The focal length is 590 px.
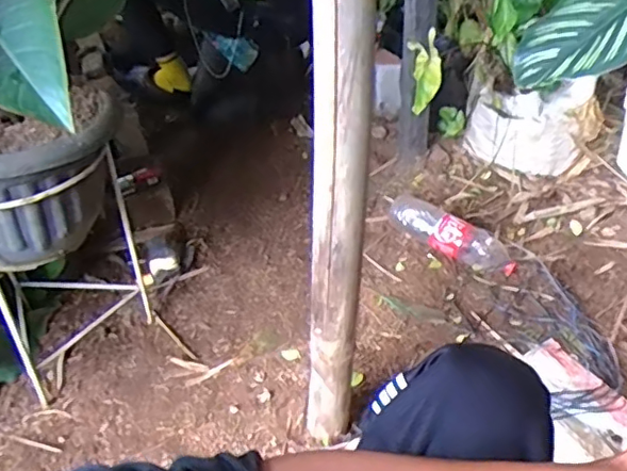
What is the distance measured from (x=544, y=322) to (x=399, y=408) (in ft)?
2.620

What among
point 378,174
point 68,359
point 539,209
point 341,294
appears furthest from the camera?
point 378,174

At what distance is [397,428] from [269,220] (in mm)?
1075

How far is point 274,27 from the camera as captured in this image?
1648mm

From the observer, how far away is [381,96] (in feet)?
6.545

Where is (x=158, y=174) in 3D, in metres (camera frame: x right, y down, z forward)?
(-0.363, -0.143, 1.415)

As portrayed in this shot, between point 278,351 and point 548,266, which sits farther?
point 548,266

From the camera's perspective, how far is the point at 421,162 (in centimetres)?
170.0

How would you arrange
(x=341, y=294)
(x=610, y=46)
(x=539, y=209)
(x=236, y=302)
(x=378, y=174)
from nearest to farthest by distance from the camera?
(x=610, y=46) < (x=341, y=294) < (x=236, y=302) < (x=539, y=209) < (x=378, y=174)

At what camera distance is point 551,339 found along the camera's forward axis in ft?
3.722

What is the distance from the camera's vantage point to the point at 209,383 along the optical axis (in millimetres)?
1091

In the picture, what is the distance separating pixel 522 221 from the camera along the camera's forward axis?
58.70 inches

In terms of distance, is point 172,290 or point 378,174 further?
point 378,174

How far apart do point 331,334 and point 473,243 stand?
2.133ft

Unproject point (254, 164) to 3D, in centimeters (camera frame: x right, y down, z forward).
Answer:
(-16.6, -20.2, 170.8)

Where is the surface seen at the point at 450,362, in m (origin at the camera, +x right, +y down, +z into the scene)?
(0.112, 0.104, 0.481)

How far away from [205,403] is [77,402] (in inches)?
8.53

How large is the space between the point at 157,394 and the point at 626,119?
1.392 meters

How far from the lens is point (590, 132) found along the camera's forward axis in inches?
58.03

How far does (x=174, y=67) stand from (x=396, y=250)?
95.4 centimetres

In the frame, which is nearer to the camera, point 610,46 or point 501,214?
point 610,46

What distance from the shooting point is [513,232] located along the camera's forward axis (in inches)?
57.91

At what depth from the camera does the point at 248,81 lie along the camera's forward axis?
174.6cm
